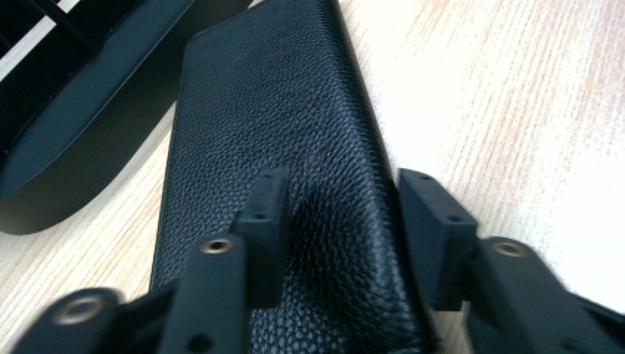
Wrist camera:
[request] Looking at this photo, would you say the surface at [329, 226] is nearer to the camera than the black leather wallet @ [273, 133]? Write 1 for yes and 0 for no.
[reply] 1
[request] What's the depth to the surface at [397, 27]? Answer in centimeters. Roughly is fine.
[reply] Close to 16 cm.
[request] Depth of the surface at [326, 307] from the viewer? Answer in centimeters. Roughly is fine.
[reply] 8 cm from the camera.
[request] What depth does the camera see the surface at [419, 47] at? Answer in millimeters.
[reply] The depth is 149 mm.
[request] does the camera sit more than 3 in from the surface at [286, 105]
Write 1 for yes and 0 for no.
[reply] 1
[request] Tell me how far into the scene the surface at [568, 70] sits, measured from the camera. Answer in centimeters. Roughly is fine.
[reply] Depth: 12 cm.
